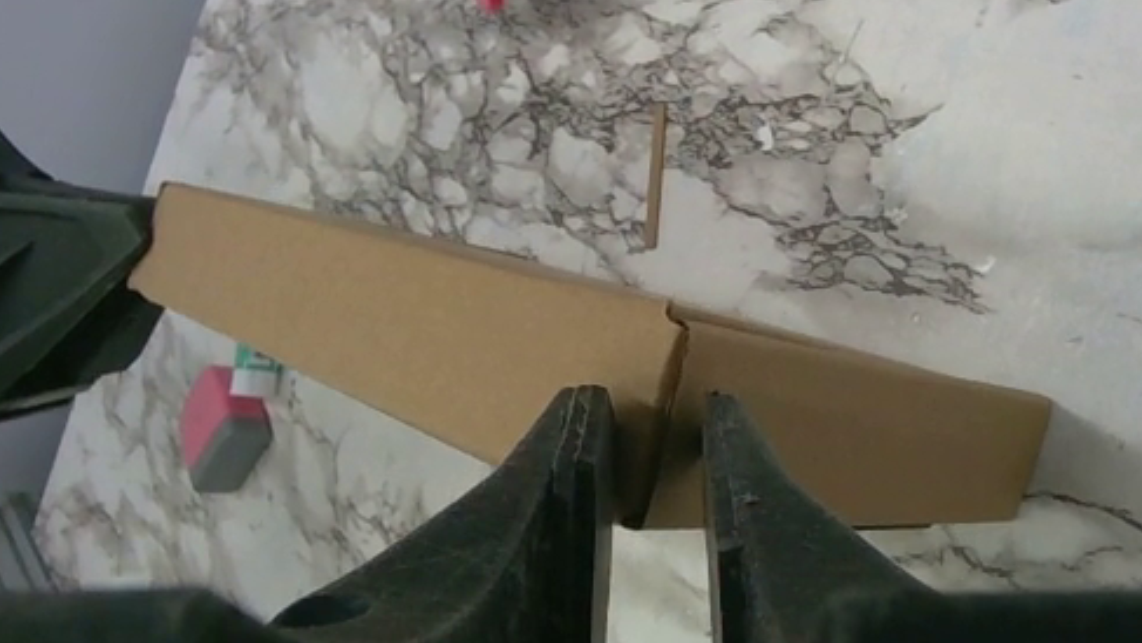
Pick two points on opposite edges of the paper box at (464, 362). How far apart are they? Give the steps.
Actual size ~ 23.4 cm
Edges: (135, 275), (1017, 508)
Size in the image = sqrt((1017 - 135)**2 + (508 - 275)**2) = 912 px
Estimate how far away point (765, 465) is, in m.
0.109
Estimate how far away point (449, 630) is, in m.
0.062
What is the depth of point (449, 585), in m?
0.078
